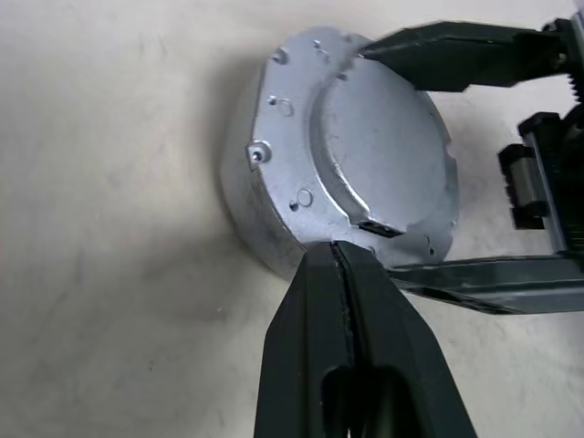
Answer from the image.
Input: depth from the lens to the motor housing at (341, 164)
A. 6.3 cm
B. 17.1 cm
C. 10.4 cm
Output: C
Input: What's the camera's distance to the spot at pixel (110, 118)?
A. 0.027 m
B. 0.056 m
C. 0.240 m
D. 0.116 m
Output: D
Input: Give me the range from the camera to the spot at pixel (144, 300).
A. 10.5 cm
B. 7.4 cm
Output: A
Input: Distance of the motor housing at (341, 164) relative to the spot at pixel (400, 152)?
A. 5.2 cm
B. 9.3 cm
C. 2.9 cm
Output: C
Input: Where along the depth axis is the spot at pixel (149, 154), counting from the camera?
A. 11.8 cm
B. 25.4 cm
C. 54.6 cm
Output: A
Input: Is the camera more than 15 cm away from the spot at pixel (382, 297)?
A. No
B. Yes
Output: A
